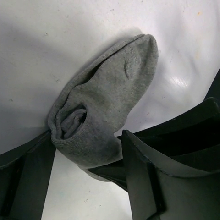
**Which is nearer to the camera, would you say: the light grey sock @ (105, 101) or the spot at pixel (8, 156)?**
That would be the spot at pixel (8, 156).

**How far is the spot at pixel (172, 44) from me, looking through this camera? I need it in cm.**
The depth is 23.3cm.

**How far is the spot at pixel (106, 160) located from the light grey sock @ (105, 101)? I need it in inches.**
The distance is about 2.0in.

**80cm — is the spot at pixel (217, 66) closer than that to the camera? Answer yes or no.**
yes

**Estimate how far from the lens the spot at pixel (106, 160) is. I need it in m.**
Roughly 0.154m.

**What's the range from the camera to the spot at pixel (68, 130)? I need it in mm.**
That's 140mm.

